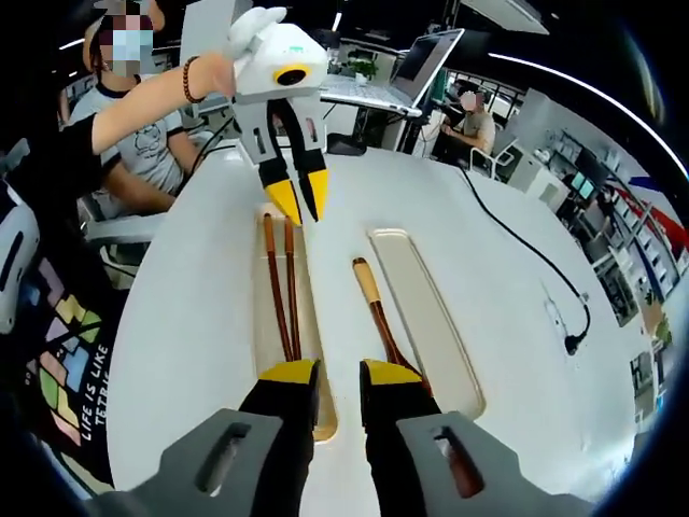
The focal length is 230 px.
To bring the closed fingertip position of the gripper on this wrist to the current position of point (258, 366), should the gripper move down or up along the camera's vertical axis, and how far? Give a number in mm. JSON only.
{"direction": "down", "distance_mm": 30}

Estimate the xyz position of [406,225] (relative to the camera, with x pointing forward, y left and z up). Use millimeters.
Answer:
(308, -91, 45)

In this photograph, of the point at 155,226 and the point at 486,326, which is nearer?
the point at 486,326

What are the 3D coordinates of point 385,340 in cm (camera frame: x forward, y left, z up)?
(19.0, -3.9, -7.4)

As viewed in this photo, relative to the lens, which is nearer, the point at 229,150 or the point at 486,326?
the point at 486,326

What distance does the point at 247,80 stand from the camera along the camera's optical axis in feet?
0.40

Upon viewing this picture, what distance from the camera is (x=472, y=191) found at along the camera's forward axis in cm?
46.1

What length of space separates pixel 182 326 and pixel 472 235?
1.341ft

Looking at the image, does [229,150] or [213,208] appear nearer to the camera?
[213,208]

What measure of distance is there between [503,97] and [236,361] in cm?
598.3

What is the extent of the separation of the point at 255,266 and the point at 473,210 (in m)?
0.40

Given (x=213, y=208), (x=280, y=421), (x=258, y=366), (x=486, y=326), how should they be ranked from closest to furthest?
(x=280, y=421)
(x=258, y=366)
(x=486, y=326)
(x=213, y=208)

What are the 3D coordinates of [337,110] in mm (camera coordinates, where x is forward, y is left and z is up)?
(1540, 32, 1175)

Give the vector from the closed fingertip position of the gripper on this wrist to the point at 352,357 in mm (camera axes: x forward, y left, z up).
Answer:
(48, 2, -27)

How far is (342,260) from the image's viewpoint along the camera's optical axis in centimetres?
24.4

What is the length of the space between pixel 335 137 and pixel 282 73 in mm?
317

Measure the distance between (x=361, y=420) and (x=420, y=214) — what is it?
292mm

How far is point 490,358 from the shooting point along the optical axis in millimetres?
189

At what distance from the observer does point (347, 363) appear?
171mm

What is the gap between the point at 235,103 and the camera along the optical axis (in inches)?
5.86

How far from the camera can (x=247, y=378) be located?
0.15 metres

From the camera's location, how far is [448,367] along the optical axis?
0.18 metres

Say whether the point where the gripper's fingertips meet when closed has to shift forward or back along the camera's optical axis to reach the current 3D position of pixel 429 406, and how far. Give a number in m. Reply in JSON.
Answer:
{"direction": "back", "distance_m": 0.062}

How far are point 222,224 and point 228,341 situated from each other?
0.484ft

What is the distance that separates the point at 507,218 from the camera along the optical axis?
42.2cm

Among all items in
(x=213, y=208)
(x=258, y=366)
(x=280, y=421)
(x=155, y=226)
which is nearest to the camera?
(x=280, y=421)

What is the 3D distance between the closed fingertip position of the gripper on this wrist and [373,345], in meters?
0.06
